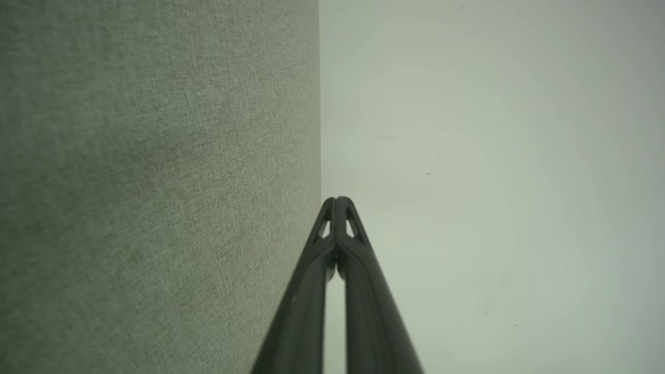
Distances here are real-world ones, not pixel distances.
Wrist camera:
how far between the spot at pixel 456,107 and the spot at pixel 444,64 Answer: roughly 8.1cm
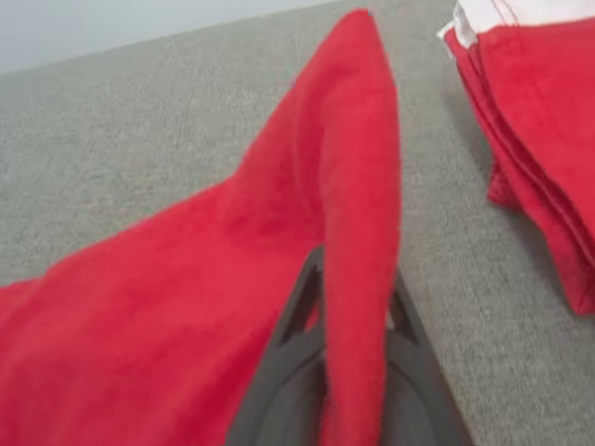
how far between the spot at pixel 487,252 and the spot at pixel 446,73 Answer: roughly 12.4cm
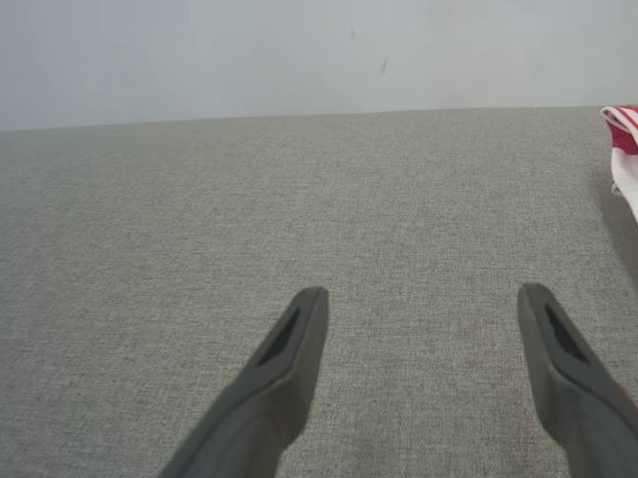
how far between the spot at pixel 476,181 and the spot at pixel 189,320 Answer: roughly 16.8cm
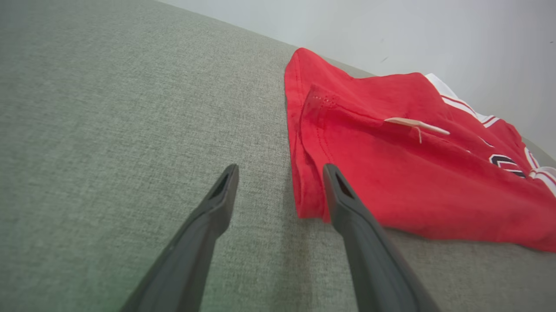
how far between the spot at pixel 119,227 and the spot at pixel 239,98 Answer: roughly 11.6cm
